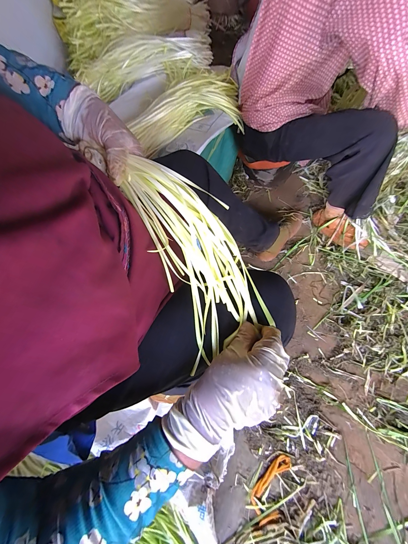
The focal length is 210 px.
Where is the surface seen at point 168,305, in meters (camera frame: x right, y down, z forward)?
(-0.053, 0.049, 0.314)

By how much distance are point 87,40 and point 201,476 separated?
1.571m

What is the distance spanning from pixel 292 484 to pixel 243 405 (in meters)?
0.534

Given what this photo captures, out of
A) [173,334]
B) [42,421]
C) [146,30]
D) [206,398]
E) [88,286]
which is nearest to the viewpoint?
[42,421]

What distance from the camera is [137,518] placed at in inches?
7.57

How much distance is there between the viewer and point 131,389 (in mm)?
293

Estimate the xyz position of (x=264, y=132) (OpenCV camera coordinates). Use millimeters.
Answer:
(182, -423, 643)

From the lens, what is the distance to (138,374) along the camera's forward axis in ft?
0.936

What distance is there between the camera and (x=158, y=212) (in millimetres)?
285

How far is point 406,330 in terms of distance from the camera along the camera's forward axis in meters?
0.676

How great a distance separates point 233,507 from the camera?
0.519 meters

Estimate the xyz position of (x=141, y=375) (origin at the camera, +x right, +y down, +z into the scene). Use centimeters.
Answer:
(-8.5, 14.0, 28.7)

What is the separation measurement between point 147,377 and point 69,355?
15.8 cm

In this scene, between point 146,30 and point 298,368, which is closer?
point 298,368

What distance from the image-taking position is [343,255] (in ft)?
2.515

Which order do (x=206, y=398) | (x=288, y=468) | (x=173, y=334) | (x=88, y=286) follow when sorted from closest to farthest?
(x=88, y=286) → (x=206, y=398) → (x=173, y=334) → (x=288, y=468)

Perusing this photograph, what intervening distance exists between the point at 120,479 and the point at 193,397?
0.097 m

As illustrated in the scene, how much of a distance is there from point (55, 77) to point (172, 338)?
0.363 metres

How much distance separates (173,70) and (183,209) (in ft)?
2.544

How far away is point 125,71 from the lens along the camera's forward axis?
2.477ft

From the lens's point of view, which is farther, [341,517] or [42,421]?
[341,517]

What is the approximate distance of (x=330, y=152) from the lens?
21.61 inches
